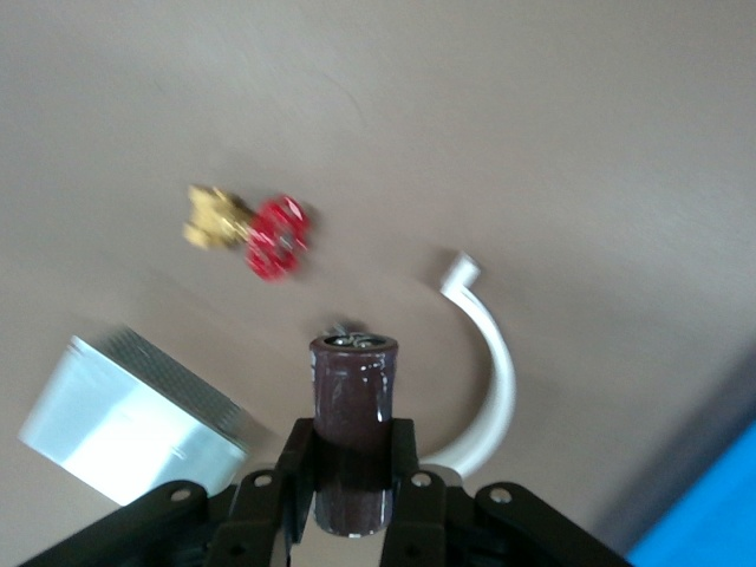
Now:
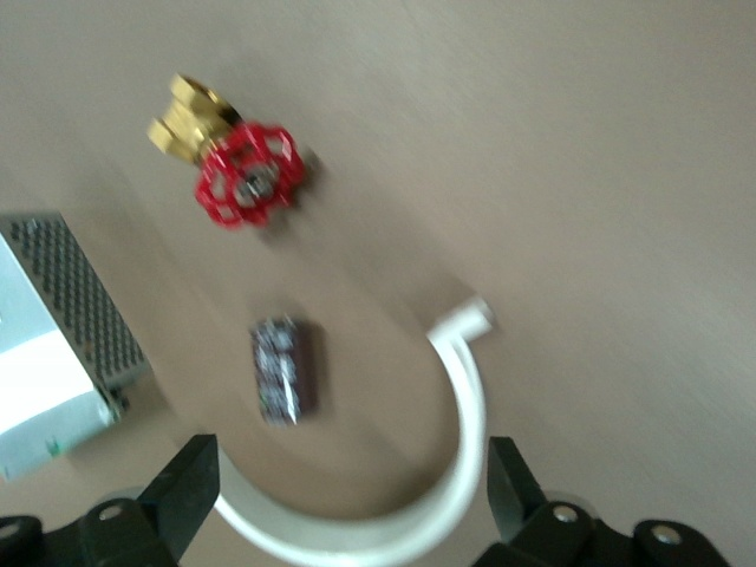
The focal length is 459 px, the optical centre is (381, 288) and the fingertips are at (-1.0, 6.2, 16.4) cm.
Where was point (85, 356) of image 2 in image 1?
[199, 415]
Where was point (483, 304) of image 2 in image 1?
[468, 256]
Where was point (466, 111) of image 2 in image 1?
[402, 134]
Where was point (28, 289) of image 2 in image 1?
[137, 383]
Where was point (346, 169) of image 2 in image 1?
[336, 205]
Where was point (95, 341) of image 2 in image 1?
[199, 403]
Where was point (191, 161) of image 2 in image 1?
[224, 245]
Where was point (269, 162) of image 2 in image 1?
[288, 223]
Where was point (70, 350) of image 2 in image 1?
[186, 414]
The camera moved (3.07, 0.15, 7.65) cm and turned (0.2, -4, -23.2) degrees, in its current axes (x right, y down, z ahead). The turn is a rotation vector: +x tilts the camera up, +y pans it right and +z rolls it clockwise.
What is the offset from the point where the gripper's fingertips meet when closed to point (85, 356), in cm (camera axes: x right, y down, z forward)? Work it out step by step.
Same point in image 1: (199, 415)
Lens distortion: small
Corrected for the turn = (199, 415) rotated by (-0.2, 4, 23.2) degrees = (200, 340)
Shift in x = 200 − 85 = 115 px
Pixels from centre = 200 − 381 = -181 px
Depth = (focal length × move right − pixels from centre × move ahead) ÷ shift = (459 × 3.07 − (-181) × 7.65) ÷ 115 = (1409.13 − (-1384.65)) ÷ 115 = 2793.78 ÷ 115 = 24.3 cm
Right of the camera ≈ -15.9 cm
Down from the camera ≈ 3.6 cm
From the fingertips = (right, down, depth) − fingertips = (-15.9, 3.6, 24.3) − (-1.0, 6.2, 16.4) = (-14.9, -2.6, 7.9) cm
Between the fingers? no
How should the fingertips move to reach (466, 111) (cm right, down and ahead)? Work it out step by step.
Same point in image 1: (402, 134)
Lens distortion: small
Corrected for the turn = (402, 134) rotated by (-0.2, 4, 23.2) degrees = (493, 162)
Shift in y = 162 − 111 = 51 px
Pixels from centre = 162 − 288 = -126 px
Depth = (focal length × move down − pixels from centre × move ahead) ÷ shift = (459 × 0.15 − (-126) × 7.65) ÷ 51 = (68.85 − (-963.9)) ÷ 51 = 1032.75 ÷ 51 = 20.2 cm
Right of the camera = (x − centre x) × depth ÷ focal length = (466 − 381) × 20.2 ÷ 459 = 3.7 cm
Down from the camera = (y − centre y) × depth ÷ focal length = (111 − 288) × 20.2 ÷ 459 = -7.8 cm
From the fingertips = (right, down, depth) − fingertips = (3.7, -7.8, 20.2) − (-1.0, 6.2, 16.4) = (4.7, -14.0, 3.8) cm
Between the fingers? no
